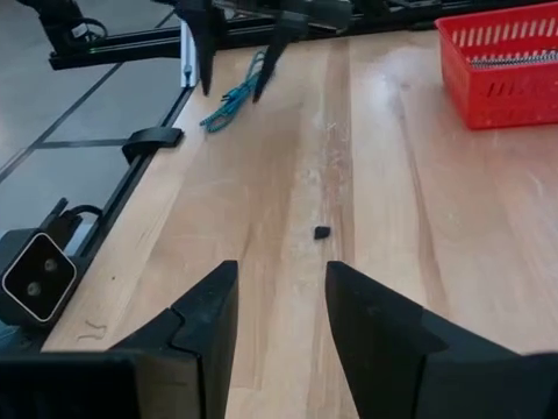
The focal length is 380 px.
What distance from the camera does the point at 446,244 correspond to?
0.241 meters

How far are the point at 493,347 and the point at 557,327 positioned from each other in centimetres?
17.3

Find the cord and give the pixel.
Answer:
[234, 104]

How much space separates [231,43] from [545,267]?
443mm

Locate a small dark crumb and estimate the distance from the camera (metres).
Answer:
[322, 233], 0.258 metres

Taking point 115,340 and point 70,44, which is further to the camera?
point 70,44

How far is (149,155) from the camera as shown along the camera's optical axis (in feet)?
1.167

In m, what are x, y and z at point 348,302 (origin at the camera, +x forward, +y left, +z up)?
(0.088, -0.016, -0.021)

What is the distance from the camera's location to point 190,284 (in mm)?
241

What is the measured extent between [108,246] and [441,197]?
0.792ft

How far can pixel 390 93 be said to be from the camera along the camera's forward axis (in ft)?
1.240

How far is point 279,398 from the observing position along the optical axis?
186 mm

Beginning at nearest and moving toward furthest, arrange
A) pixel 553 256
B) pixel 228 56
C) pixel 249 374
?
pixel 249 374 < pixel 553 256 < pixel 228 56

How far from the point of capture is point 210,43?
34.0 centimetres

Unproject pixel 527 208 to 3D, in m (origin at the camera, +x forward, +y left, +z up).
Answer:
(0.254, -0.157, 0.000)

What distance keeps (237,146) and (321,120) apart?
82 millimetres

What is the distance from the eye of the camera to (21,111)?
7.397ft

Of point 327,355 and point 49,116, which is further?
point 49,116

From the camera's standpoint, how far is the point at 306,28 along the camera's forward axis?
320 mm
